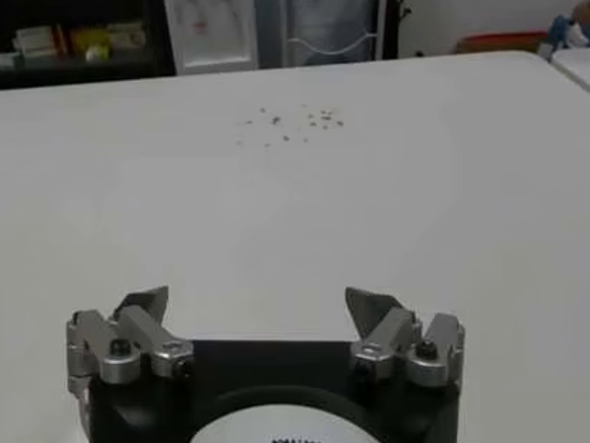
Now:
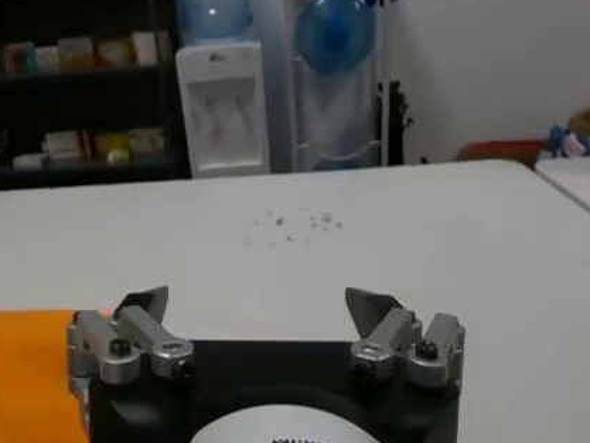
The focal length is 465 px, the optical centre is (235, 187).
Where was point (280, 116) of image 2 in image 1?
[269, 7]
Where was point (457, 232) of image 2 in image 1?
[467, 130]
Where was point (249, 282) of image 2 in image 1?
[243, 187]
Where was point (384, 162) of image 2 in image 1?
[378, 56]
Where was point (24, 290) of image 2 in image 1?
out of view
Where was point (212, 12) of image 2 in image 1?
out of view
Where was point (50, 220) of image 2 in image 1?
[22, 123]
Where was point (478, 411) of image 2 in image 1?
[490, 320]
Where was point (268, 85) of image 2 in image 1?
out of view
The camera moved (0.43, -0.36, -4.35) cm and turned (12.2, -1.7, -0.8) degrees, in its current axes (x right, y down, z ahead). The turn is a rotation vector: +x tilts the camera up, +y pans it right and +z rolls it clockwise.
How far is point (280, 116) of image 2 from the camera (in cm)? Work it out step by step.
Match in image 1: (269, 7)
Lens distortion: small
Corrected for the turn = (269, 7) rotated by (-12.2, 1.7, 0.8) degrees = (282, 114)
Parallax in x = 282 - 280 = 2 px, too small to triangulate
Estimated depth ~ 202.7 cm
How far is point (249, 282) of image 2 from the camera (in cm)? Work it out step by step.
Match in image 1: (243, 187)
Lens distortion: small
Corrected for the turn = (243, 187) rotated by (-12.2, 1.7, 0.8) degrees = (257, 288)
Parallax in x = 257 - 249 = 8 px, too small to triangulate
Estimated depth ~ 44.8 cm
